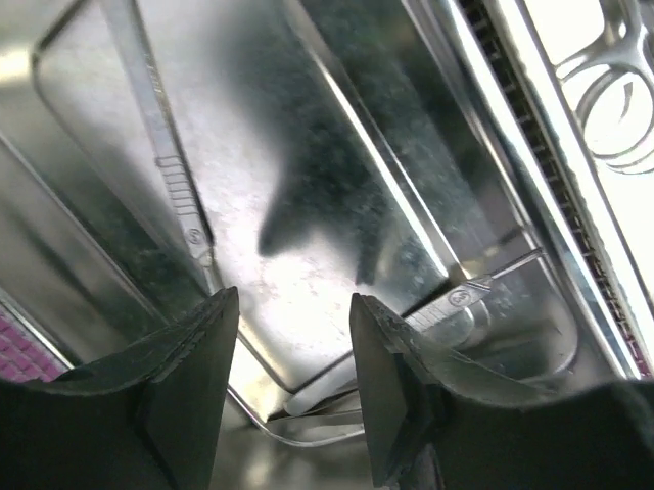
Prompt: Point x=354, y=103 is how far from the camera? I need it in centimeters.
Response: 13.6 centimeters.

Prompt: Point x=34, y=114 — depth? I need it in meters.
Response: 0.155 meters.

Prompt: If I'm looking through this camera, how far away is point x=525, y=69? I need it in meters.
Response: 0.105 meters.

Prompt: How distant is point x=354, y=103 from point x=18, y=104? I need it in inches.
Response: 4.9 inches.

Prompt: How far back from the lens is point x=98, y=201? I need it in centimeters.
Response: 16.8 centimeters.

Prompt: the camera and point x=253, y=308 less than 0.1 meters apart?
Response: No.

